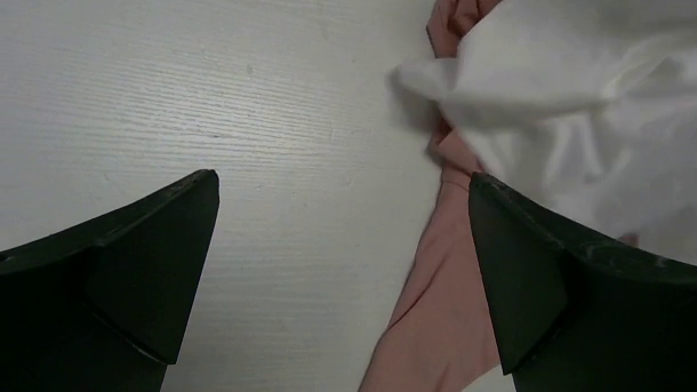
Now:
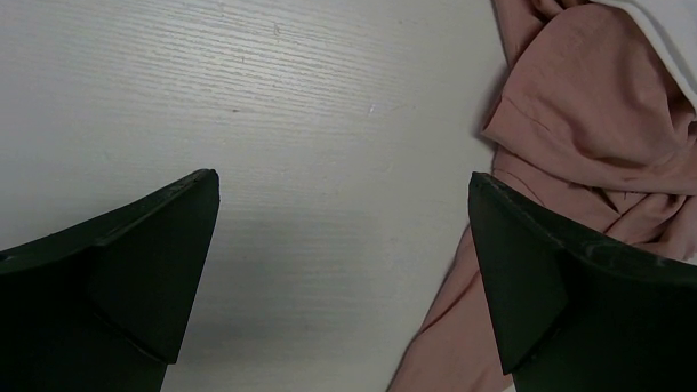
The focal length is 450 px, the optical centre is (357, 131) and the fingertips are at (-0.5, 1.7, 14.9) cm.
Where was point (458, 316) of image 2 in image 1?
[419, 314]
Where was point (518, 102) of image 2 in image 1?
[459, 123]
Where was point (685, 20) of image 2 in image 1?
[580, 45]
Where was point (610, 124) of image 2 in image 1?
[538, 138]
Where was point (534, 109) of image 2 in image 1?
[474, 128]
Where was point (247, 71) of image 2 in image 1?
[225, 103]
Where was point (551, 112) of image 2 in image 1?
[489, 130]
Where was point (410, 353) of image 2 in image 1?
[379, 350]
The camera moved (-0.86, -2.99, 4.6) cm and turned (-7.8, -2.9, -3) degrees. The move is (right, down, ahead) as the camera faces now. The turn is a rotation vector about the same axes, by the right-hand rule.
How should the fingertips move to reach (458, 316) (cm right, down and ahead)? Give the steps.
Match in image 1: (419, 314)
Lens distortion: small
Without the rotation = (419, 314) rotated by (7.8, 2.9, 3) degrees = (431, 250)
Disparity in y = 250 - 316 = -66 px
Pixels from centre = 250 - 131 = 119 px
Depth = (focal length · move down - pixels from centre · move ahead) / disparity = (450 · (-2.99) - 119 · 4.6) / (-66) = (-1345.5 - 547.4) / (-66) = -1892.9 / (-66) = 28.7 cm
Right of the camera ≈ 6.6 cm
Down from the camera ≈ 12.0 cm
Offset = (right, down, depth) - fingertips = (6.6, 12.0, 28.7) - (-0.5, 1.7, 14.9) = (7.1, 10.3, 13.8) cm
Between the fingers? no
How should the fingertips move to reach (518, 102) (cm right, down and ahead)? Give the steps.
Match in image 1: (459, 123)
Lens distortion: small
Without the rotation = (459, 123) rotated by (7.8, 2.9, 3) degrees = (486, 67)
Disparity in y = 67 - 102 = -35 px
Pixels from centre = 67 - 131 = -64 px
Depth = (focal length · move down - pixels from centre · move ahead) / disparity = (450 · (-2.99) - (-64) · 4.6) / (-35) = (-1345.5 - (-294.4)) / (-35) = -1051.1 / (-35) = 30.0 cm
Right of the camera = (x - centre x) · depth / focal length = (518 - 357) · 30.0 / 450 = 10.7 cm
Down from the camera = (y - centre y) · depth / focal length = (102 - 131) · 30.0 / 450 = -1.9 cm
Offset = (right, down, depth) - fingertips = (10.7, -1.9, 30.0) - (-0.5, 1.7, 14.9) = (11.2, -3.6, 15.1) cm
Between the fingers? no
